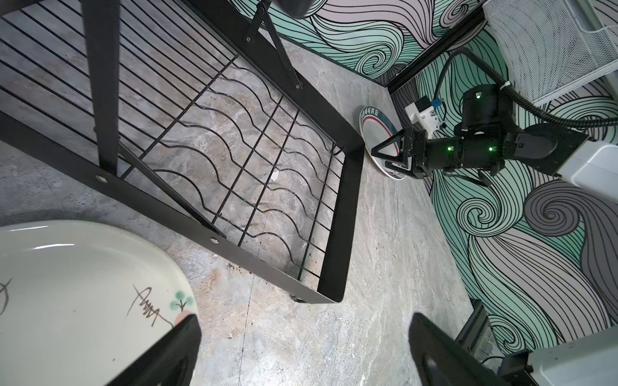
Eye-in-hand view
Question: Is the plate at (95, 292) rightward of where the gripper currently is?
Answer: Nope

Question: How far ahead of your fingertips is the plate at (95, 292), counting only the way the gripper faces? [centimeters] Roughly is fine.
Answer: 7

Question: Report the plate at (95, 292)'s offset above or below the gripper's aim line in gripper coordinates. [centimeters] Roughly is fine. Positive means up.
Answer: -6

